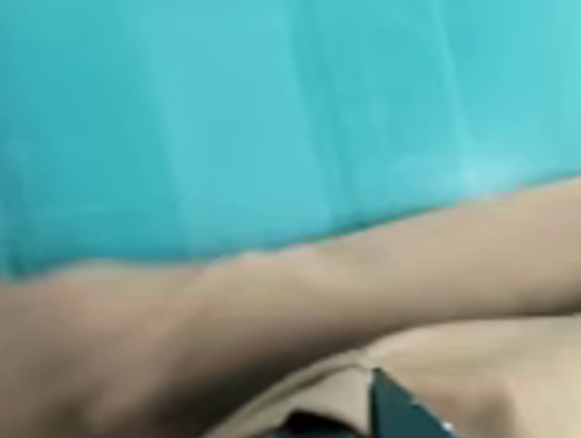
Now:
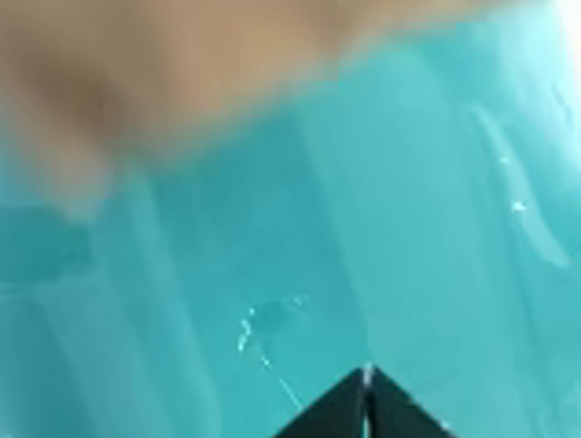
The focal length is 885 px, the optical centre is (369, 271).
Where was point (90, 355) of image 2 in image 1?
out of view
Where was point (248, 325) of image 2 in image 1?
out of view
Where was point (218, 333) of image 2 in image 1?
out of view
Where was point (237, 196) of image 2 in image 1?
out of view
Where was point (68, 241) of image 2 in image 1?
out of view
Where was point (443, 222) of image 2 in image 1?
out of view
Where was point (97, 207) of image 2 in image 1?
out of view
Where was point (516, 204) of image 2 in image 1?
out of view
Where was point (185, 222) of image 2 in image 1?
out of view
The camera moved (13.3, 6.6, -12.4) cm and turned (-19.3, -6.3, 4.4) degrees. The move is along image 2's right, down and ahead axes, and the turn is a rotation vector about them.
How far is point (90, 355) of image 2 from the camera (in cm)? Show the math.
Same point in image 1: out of view, so can't triangulate
Depth ≈ 40.4 cm
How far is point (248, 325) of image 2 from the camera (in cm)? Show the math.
Same point in image 1: out of view, so can't triangulate
Depth ≈ 43.5 cm
